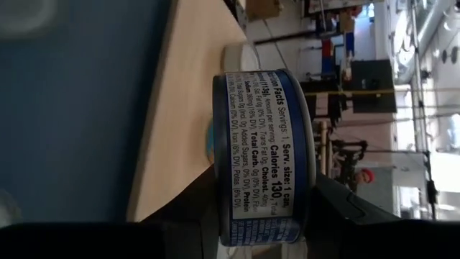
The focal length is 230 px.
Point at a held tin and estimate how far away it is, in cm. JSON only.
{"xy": [262, 158], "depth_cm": 8.0}
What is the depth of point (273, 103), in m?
0.09
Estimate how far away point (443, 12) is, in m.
3.43
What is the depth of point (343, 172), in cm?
270.6
